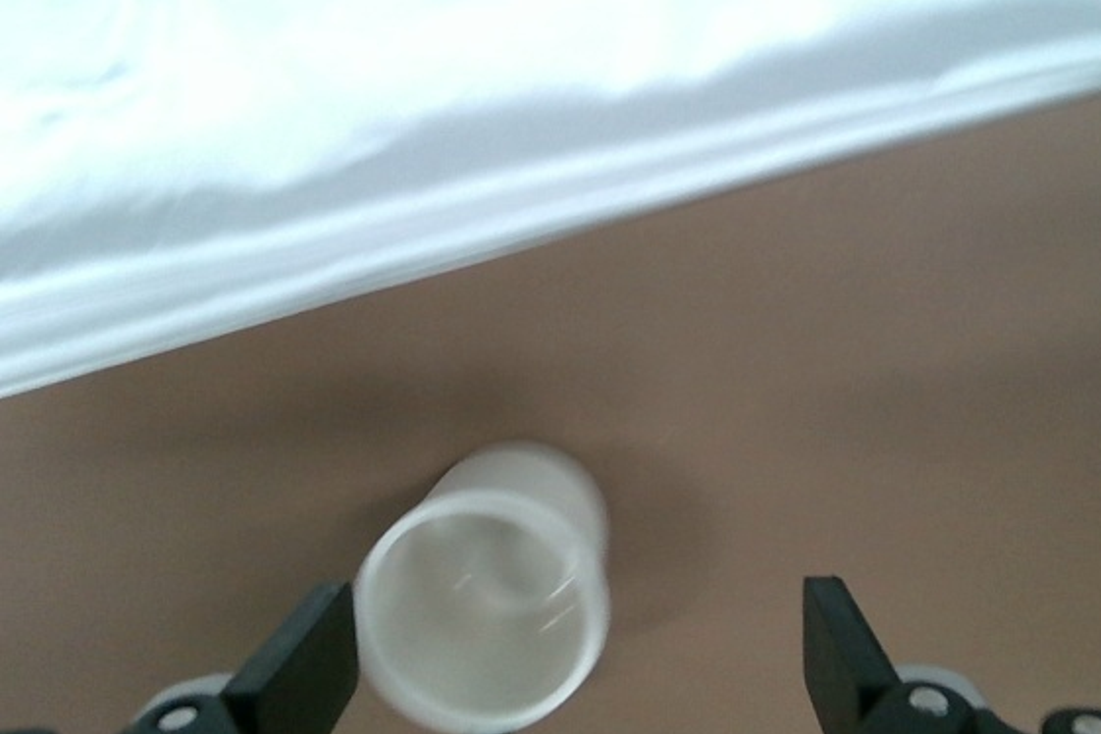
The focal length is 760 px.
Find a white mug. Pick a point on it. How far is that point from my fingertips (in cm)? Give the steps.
Where the fingertips would meet: pixel (582, 589), depth ≈ 16.4 cm
White mug: pixel (485, 603), depth ≈ 35.3 cm
Forward = object depth − fingertip depth = 35.3 − 16.4 = 18.9 cm
Right of the fingertips ≈ -5.8 cm
Down from the fingertips ≈ 7.6 cm
Total distance = √(forward² + right² + down²) = √(18.9² + (-5.8)² + 7.6²) = 21.2 cm
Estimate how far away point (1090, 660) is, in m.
0.369
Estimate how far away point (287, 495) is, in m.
0.369
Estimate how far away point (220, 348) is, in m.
0.361
